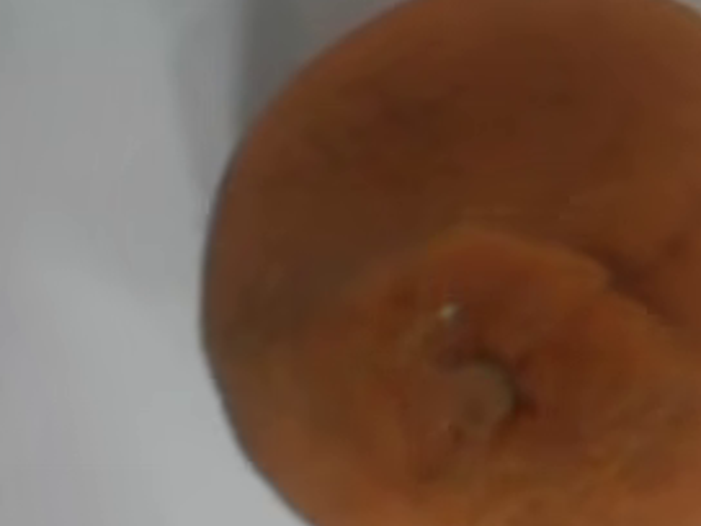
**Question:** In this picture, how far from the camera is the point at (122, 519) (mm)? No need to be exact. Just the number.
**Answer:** 219

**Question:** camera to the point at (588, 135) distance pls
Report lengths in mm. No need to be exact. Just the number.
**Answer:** 139

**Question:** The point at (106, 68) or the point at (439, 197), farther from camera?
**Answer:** point at (106, 68)

